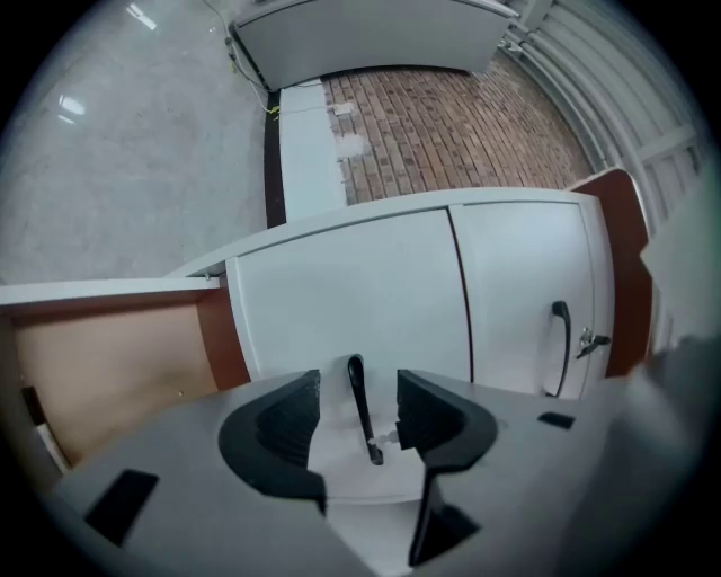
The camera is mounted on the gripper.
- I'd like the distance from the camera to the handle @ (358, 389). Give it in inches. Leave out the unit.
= 4.6
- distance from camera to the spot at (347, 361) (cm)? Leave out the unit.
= 11.8
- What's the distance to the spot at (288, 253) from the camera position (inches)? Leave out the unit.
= 4.7
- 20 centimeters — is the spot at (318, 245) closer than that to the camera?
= yep
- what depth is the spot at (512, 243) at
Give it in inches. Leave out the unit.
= 4.1
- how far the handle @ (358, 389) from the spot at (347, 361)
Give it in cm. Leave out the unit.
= 2.4
